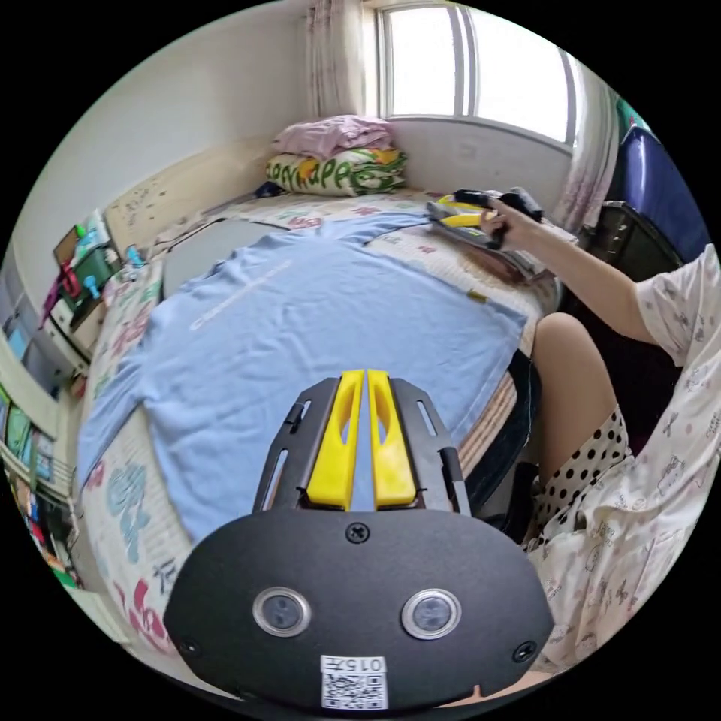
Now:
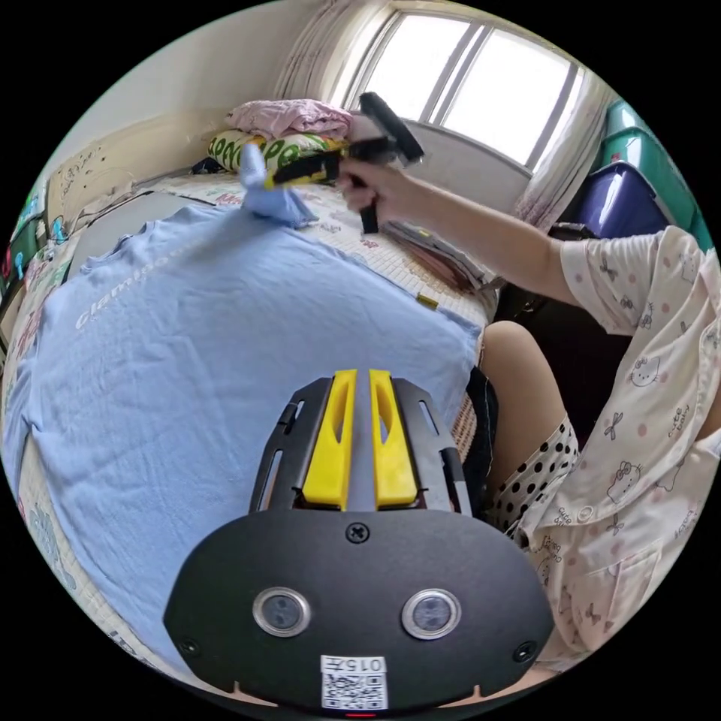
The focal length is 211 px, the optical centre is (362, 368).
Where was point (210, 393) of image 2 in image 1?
[311, 367]
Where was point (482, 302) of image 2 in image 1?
[537, 292]
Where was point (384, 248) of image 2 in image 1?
[441, 251]
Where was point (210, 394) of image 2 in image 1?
[311, 368]
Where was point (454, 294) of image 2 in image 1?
[507, 288]
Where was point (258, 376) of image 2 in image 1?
[344, 357]
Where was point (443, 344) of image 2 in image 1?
[488, 332]
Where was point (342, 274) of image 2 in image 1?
[403, 281]
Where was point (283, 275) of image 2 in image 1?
[357, 286]
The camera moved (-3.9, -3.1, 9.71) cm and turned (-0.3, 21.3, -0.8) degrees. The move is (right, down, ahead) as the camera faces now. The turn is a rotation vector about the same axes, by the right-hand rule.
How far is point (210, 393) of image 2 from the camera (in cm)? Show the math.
Same point in image 1: (311, 367)
Lens distortion: too large to triangulate
Depth ~ 19.3 cm
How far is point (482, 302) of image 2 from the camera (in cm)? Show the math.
Same point in image 1: (537, 292)
Lens distortion: too large to triangulate
Depth ~ 58.2 cm
